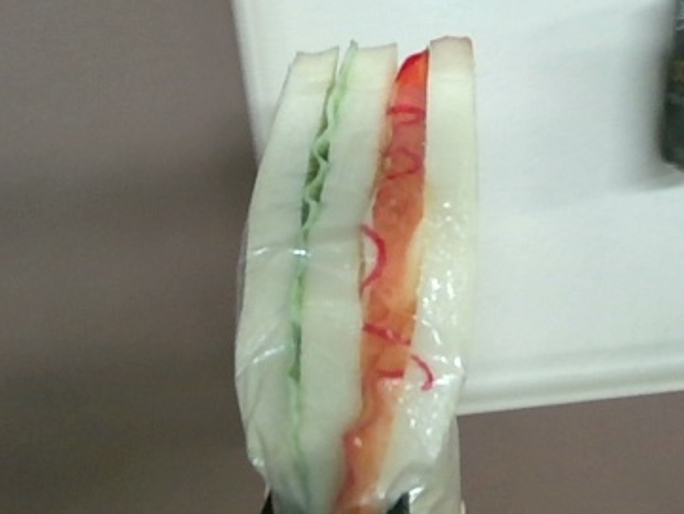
The distance between the camera and the sandwich near (357, 300) comes out to 131 mm.
Point (523, 29) lies at roughly 295 mm from the camera.
Of point (258, 448) and point (573, 270), the one farther from the camera is point (573, 270).
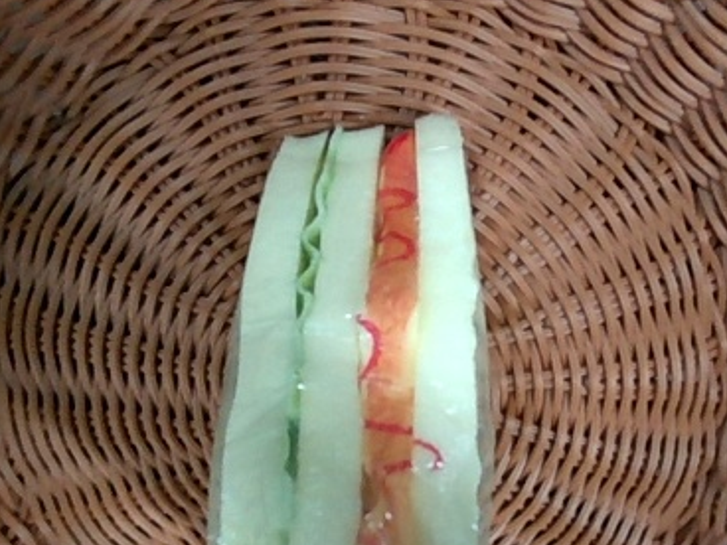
The distance between the camera and point (593, 374) comes out to 213 mm.
The basket weave near (696, 307) lies at roughly 212 mm from the camera.
Of point (70, 22) and the sandwich near (370, 405), the one farther from the camera is point (70, 22).
